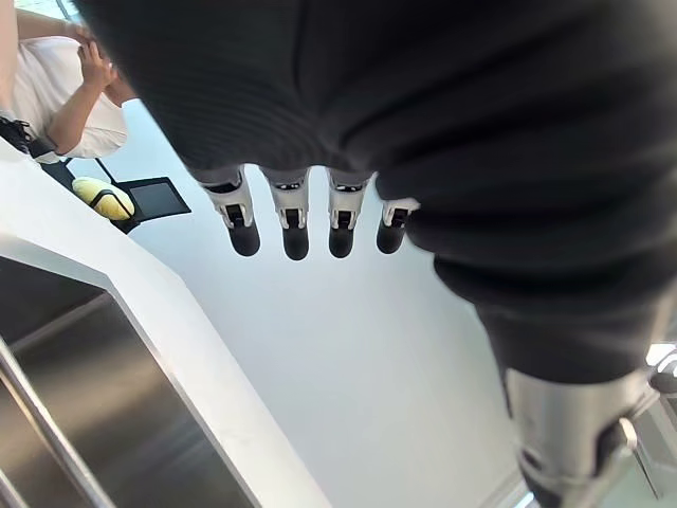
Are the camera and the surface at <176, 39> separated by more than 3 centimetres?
Yep.
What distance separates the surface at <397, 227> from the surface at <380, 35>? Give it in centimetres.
The distance is about 11.1 centimetres.
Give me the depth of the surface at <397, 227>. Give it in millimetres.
Roughly 161 millimetres.
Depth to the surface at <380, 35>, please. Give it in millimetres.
Estimated at 53 millimetres.
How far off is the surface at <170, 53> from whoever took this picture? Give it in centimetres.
It's roughly 6.3 centimetres from the lens.
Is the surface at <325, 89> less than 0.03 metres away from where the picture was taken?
Nope.
